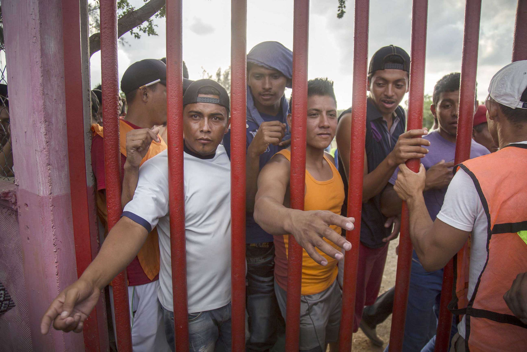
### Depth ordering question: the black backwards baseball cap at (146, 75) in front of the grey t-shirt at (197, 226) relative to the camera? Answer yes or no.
no

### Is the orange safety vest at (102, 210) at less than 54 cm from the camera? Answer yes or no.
no

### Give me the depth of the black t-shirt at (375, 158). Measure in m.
Maybe 1.368 m.

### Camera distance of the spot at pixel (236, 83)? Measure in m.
About 0.886 m from the camera.

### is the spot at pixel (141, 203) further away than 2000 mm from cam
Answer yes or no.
no

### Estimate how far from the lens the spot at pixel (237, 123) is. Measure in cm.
89.5 cm.

